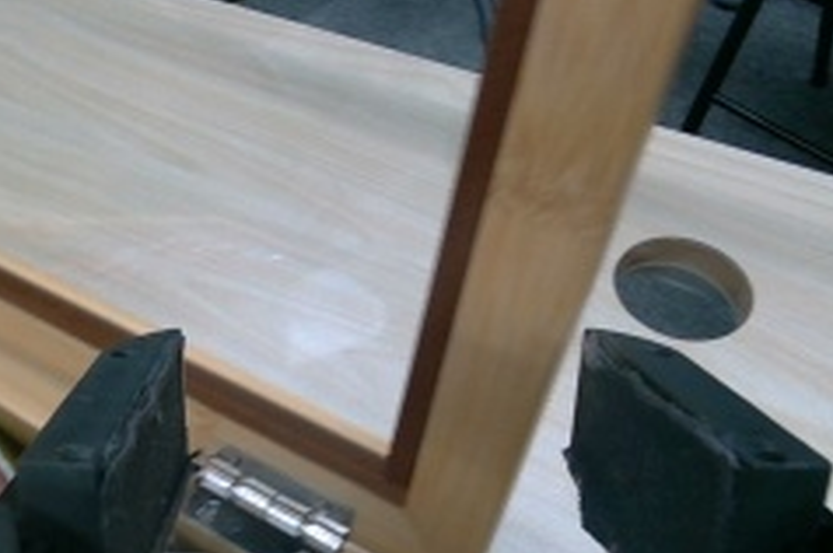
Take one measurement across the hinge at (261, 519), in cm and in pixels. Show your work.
Real span ~ 1.8 cm
Edges: (246, 549), (284, 478)
Span in the image = sqrt((284 - 246)**2 + (549 - 478)**2) = 81 px
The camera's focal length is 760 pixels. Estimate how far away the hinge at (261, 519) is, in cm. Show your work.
Depth = focal length * real span / span in the image = 760 * 1.8 / 81 = 16.9 cm
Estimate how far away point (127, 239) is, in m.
0.325
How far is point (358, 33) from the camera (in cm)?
144.1
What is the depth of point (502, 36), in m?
0.100
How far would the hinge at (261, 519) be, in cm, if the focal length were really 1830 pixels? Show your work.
Depth = focal length * real span / span in the image = 1830 * 1.8 / 81 = 40.7 cm
